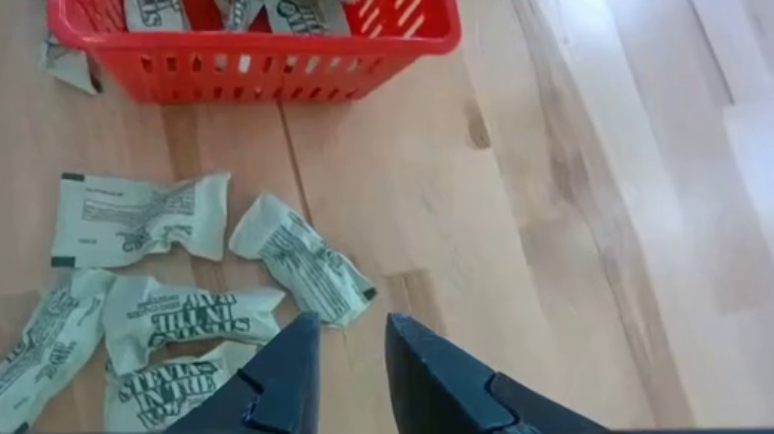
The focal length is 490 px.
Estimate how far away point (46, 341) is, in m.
0.143
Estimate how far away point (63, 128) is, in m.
0.168
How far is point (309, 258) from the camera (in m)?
0.169
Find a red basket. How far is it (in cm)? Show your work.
Position in the image: (206, 64)
Edge pixels: (71, 47), (454, 47)
Apparent size = 454 - 71 = 383 px
Real size ≈ 10.3 cm
Distance from the camera = focal length · real size / apparent size = 490 · 10.3 / 383 = 13.2 cm
